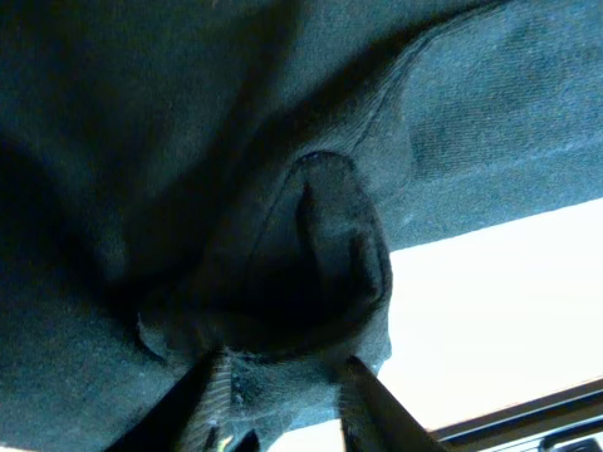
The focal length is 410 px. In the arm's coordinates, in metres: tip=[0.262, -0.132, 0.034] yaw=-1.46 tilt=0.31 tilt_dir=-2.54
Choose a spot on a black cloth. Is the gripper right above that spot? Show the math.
Black cloth: pixel (106, 127)
Going straight down, the gripper lands at: (269, 291)
Error right in the picture ≈ -0.034 m
Error up in the picture ≈ 0.044 m
Picture right, in the arm's axes = (cos(yaw), sin(yaw)) = (cos(-1.46), sin(-1.46)) = (0.111, -0.994)
Picture up, in the arm's axes = (-sin(yaw), cos(yaw)) = (0.994, 0.111)
Move = error right · picture right + error up · picture up = -0.034 · (0.111, -0.994) + 0.044 · (0.994, 0.111) = (0.040, 0.039) m
Target = tip + move = (0.262, -0.132) + (0.040, 0.039) = (0.302, -0.093) m
Distance to move = √(0.040² + 0.039²) = 0.056 m
Lined up (within 0.02 m)? 0.056 ≥ 0.02, so no
